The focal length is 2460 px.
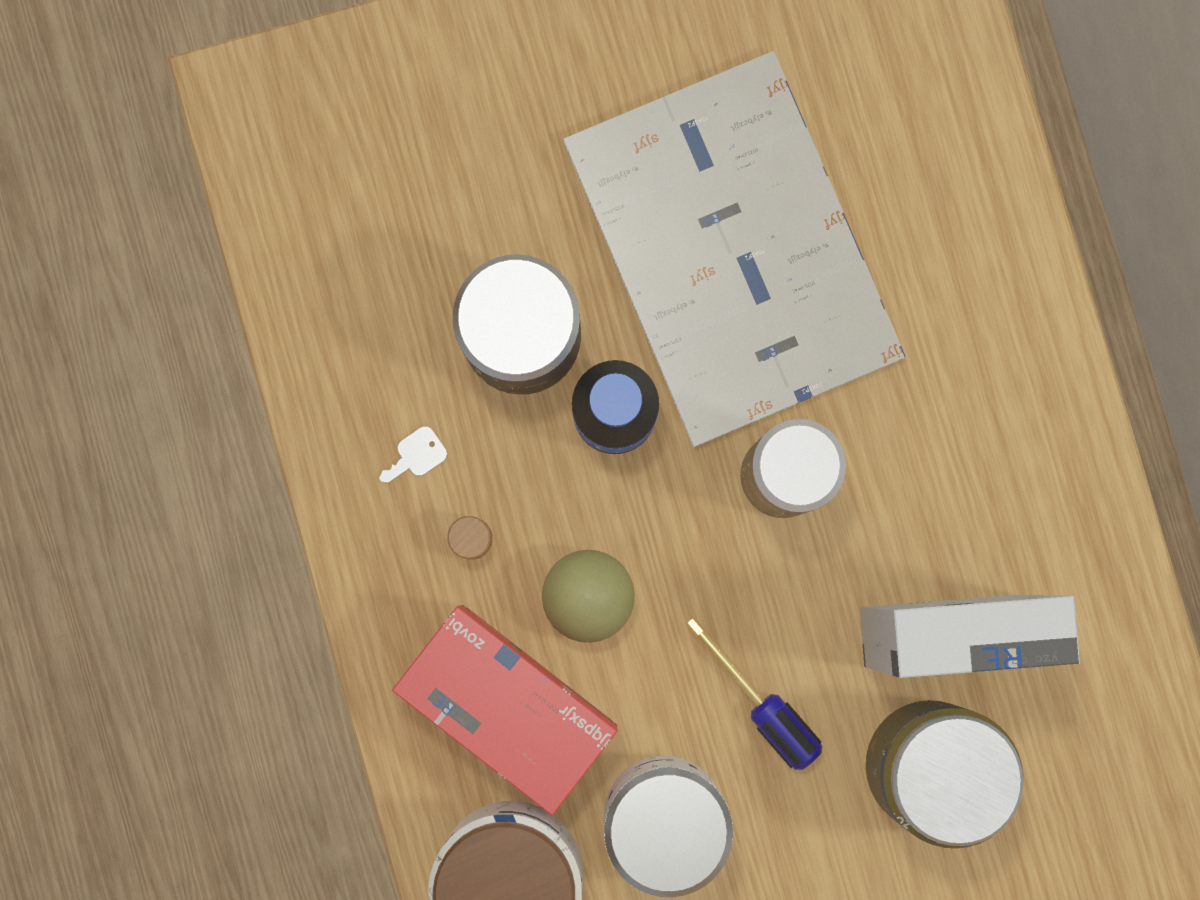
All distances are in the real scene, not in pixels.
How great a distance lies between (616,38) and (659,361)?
0.207m

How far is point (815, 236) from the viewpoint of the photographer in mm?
1524

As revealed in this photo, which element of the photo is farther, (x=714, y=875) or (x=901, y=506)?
(x=901, y=506)

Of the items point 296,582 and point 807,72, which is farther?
point 296,582

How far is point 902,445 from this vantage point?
153.0cm

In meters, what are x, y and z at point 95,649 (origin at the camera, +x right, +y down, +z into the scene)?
(-0.452, 0.179, 2.200)

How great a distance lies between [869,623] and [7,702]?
3.311ft

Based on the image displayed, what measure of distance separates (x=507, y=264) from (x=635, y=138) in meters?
0.153

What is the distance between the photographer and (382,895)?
2.188 metres

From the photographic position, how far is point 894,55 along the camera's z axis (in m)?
1.543

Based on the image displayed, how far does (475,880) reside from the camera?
1.400 metres

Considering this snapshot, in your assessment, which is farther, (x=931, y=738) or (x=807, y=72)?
(x=807, y=72)

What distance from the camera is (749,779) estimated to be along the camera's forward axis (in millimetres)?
1518

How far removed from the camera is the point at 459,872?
4.595 ft

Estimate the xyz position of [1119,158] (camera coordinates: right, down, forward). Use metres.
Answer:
(0.449, -0.252, 2.122)

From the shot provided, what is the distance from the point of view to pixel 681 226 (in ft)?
5.000

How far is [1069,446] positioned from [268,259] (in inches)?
20.19
